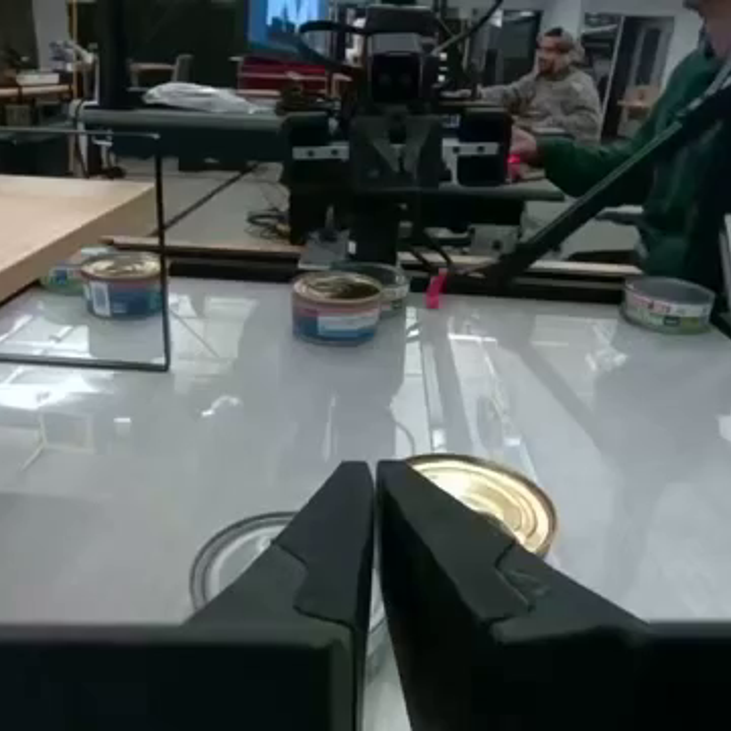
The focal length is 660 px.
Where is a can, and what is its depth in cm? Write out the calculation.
Location: (334, 295)
Edge pixels: (293, 307), (380, 307)
Apparent size = 380 − 293 = 87 px
Real size ≈ 7.8 cm
Distance from the camera = focal length × real size / apparent size = 660 × 7.8 / 87 = 59.2 cm
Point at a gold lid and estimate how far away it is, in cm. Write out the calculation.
Location: (135, 264)
Edge pixels: (86, 266), (159, 266)
Apparent size = 159 − 86 = 73 px
Real size ≈ 6.8 cm
Distance from the camera = focal length × real size / apparent size = 660 × 6.8 / 73 = 61.5 cm
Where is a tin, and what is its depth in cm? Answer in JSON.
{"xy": [667, 303], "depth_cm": 64.8}
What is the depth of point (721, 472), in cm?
42.4
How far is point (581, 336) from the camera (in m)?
0.631
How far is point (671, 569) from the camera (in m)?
0.337
